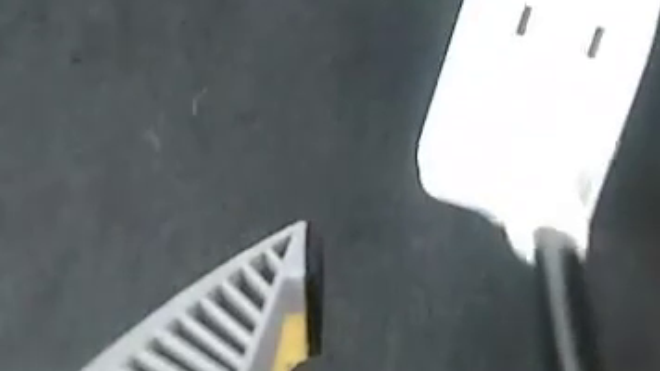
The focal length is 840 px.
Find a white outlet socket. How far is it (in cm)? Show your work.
Position in the image: (545, 75)
Endpoints: (455, 29), (637, 88)
Size in pixels = sqrt((637 - 455)**2 + (88 - 29)**2) = 191 px
True size ~ 2.9 cm
Distance = focal length * true size / size in pixels = 840 * 2.9 / 191 = 12.8 cm
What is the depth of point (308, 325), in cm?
11.8
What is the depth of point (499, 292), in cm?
15.7
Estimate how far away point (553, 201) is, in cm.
12.2
